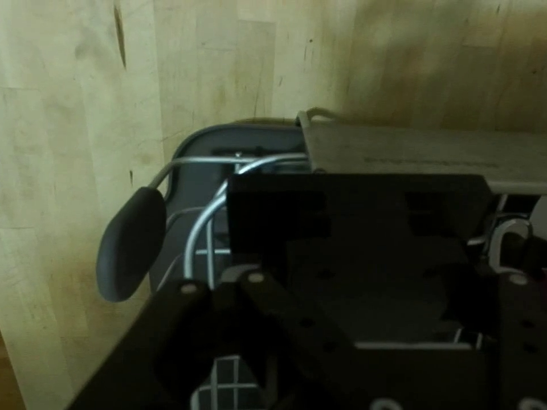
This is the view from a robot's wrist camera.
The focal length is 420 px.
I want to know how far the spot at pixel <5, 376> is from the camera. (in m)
1.541 meters or so.

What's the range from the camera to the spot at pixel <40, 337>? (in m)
Estimated at 0.352 meters.

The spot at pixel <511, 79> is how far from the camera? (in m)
It's 0.281 meters away.

